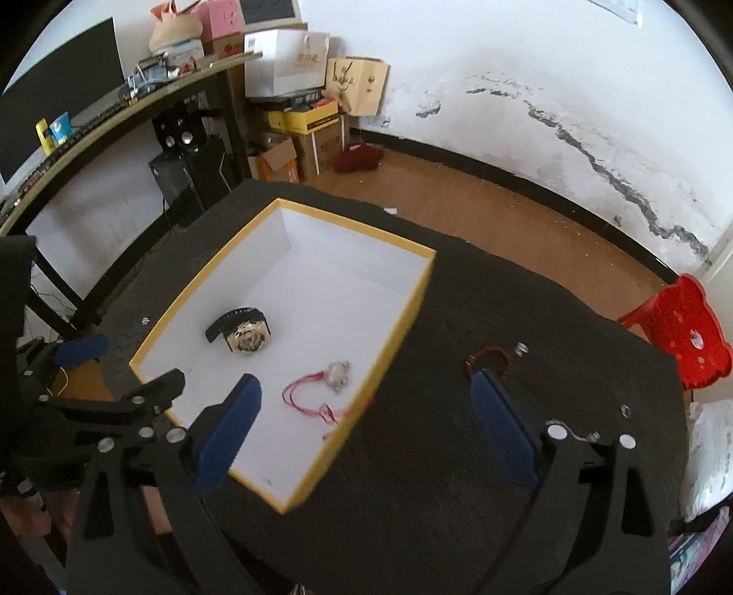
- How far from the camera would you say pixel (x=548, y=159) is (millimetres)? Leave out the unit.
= 1100
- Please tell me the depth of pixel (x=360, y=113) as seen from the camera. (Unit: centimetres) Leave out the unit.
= 128.7
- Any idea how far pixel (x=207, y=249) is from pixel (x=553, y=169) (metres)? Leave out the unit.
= 1.549
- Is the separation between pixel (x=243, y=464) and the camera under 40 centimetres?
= Yes
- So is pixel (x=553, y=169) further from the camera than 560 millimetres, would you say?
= Yes
